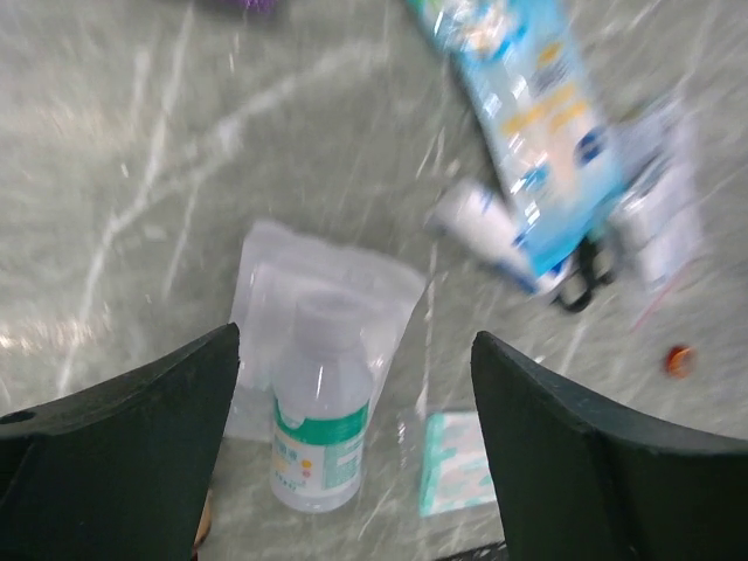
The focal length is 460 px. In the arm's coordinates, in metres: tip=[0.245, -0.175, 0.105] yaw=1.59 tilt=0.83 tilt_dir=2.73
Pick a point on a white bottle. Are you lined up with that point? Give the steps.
White bottle: pixel (323, 382)
Going straight down, the gripper lands at: (312, 309)
Error right in the picture ≈ 0.003 m
Error up in the picture ≈ -0.031 m
Picture right, in the arm's axes = (cos(yaw), sin(yaw)) = (cos(1.59), sin(1.59)) = (-0.019, 1.000)
Picture up, in the arm's axes = (-sin(yaw), cos(yaw)) = (-1.000, -0.019)
Move = error right * picture right + error up * picture up = 0.003 * (-0.019, 1.000) + (-0.031) * (-1.000, -0.019) = (0.031, 0.004) m
New position = tip + move = (0.245, -0.175) + (0.031, 0.004) = (0.276, -0.171) m
Length of the move = sqrt(0.031^2 + 0.004^2) = 0.031 m
Lined up (within 0.02 m)? 0.031 >= 0.02, so no
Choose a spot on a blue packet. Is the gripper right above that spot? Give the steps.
Blue packet: pixel (512, 49)
Going straight down, the gripper lands at: (312, 309)
Error right in the picture ≈ 0.112 m
Error up in the picture ≈ 0.124 m
Picture right, in the arm's axes = (cos(yaw), sin(yaw)) = (cos(1.59), sin(1.59)) = (-0.019, 1.000)
Picture up, in the arm's axes = (-sin(yaw), cos(yaw)) = (-1.000, -0.019)
Move = error right * picture right + error up * picture up = 0.112 * (-0.019, 1.000) + 0.124 * (-1.000, -0.019) = (-0.126, 0.110) m
New position = tip + move = (0.245, -0.175) + (-0.126, 0.110) = (0.119, -0.065) m
Length of the move = sqrt((-0.126)^2 + 0.110^2) = 0.167 m
Lined up (within 0.02 m)? 0.167 >= 0.02, so no
